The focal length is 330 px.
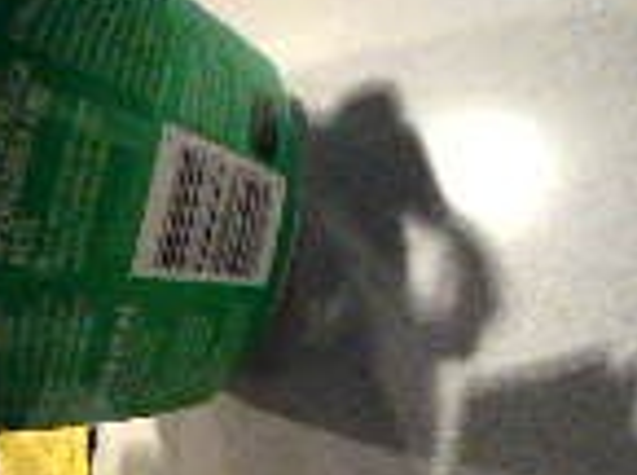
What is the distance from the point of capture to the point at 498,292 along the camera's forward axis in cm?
7.0

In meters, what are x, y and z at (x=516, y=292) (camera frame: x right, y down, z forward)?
(0.045, 0.013, 0.069)

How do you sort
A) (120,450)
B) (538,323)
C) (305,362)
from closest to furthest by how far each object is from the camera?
(538,323) → (305,362) → (120,450)

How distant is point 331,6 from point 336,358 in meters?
0.122

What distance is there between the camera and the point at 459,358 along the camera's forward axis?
0.073 m

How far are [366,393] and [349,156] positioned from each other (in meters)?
0.067

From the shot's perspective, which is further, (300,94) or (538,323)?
(300,94)

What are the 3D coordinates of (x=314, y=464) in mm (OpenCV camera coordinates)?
(-1, 67, 86)

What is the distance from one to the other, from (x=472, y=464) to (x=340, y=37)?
133mm

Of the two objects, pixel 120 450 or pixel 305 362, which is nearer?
pixel 305 362

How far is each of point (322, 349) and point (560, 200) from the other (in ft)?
0.236

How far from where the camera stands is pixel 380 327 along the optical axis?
8.4 centimetres

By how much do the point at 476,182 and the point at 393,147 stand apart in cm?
2.5

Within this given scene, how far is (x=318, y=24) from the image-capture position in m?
0.111

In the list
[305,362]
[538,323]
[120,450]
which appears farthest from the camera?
[120,450]

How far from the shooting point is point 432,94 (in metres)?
0.085

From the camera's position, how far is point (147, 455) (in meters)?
0.128

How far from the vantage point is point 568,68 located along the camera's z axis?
0.067 metres

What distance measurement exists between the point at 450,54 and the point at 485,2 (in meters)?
0.023

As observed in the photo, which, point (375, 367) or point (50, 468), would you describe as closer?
point (375, 367)

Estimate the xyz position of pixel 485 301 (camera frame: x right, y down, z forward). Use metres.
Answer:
(0.039, 0.015, 0.072)

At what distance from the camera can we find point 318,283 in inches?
3.75

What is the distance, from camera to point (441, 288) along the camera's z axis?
3.06 inches
